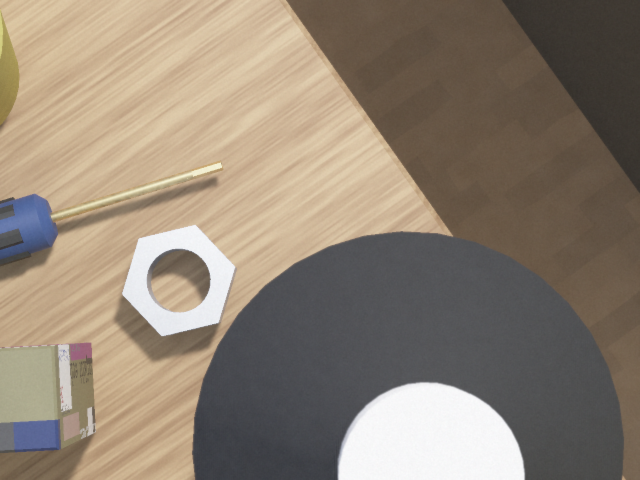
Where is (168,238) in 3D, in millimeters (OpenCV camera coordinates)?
(-48, 0, 600)

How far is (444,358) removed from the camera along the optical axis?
0.337 metres

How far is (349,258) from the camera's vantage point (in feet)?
1.236

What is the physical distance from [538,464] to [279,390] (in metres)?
0.051

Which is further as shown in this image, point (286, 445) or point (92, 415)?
point (92, 415)

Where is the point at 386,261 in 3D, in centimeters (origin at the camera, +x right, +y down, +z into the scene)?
(1.3, 0.4, 37.2)

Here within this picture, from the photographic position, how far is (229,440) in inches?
14.45

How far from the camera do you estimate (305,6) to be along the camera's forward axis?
4.542 ft

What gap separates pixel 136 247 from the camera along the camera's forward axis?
60.0cm

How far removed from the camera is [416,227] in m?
0.617

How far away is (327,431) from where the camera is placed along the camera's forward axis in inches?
13.11

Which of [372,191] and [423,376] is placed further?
[372,191]

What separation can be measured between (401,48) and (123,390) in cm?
80.2

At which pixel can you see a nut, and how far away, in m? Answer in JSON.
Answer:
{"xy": [146, 266], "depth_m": 0.599}

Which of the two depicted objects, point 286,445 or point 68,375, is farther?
point 68,375

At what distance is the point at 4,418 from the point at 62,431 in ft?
0.059

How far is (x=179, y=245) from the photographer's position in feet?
1.967

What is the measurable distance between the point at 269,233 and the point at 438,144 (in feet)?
2.537
